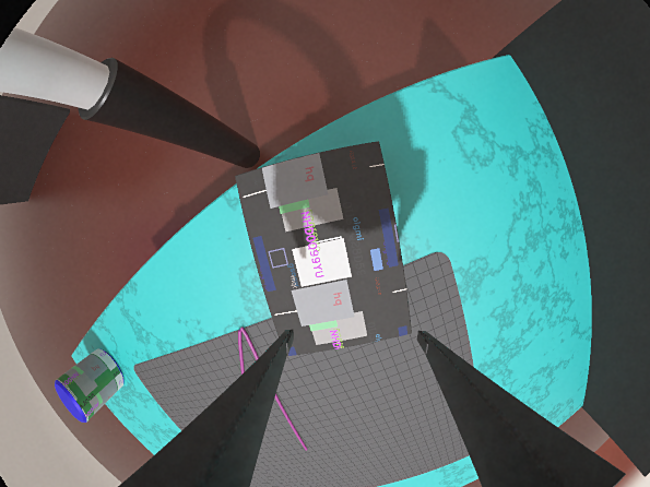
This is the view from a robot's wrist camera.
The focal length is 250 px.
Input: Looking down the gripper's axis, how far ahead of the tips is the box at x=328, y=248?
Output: ~6.9 cm.
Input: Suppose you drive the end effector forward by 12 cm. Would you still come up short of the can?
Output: No.
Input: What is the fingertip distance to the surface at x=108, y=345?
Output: ~39.2 cm.
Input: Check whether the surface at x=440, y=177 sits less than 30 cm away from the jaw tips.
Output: Yes.
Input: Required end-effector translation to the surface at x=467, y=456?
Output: Right: 20.7 cm; down: 31.7 cm; forward: 10.9 cm.
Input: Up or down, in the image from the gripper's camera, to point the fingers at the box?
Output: Up.
